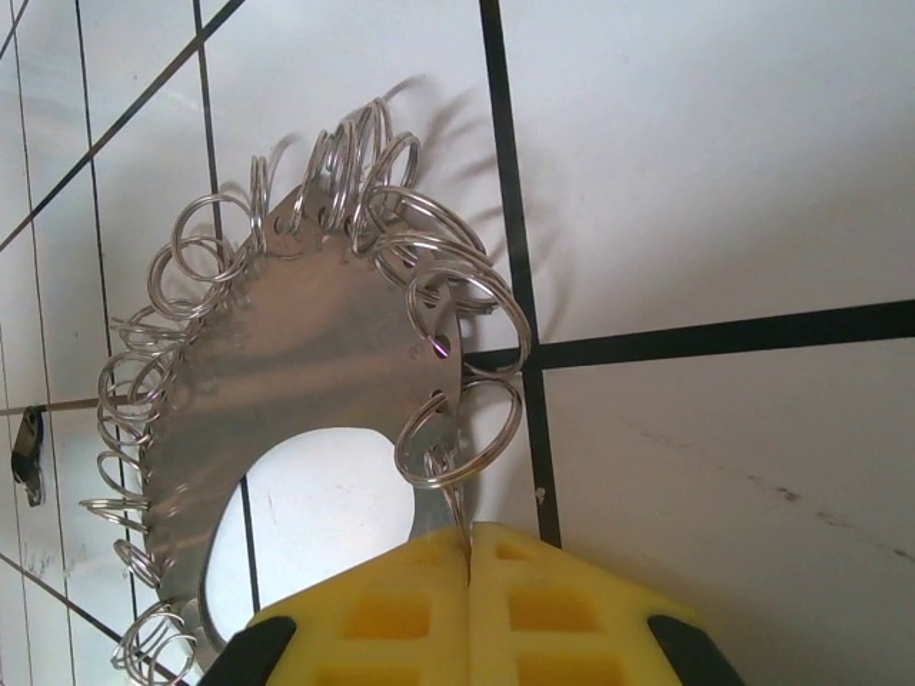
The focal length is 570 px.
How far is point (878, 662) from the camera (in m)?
0.063
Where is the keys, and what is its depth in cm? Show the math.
Position in the image: (26, 472)
Opposite edges: (26, 492), (28, 407)
Span in pixels = √((28 − 26)² + (492 − 407)²) = 85 px
Physical span ≈ 4.8 cm
Distance = focal length × physical span / span in pixels = 570 × 4.8 / 85 = 32.2 cm
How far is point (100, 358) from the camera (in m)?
0.231
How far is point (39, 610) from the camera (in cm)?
32.8
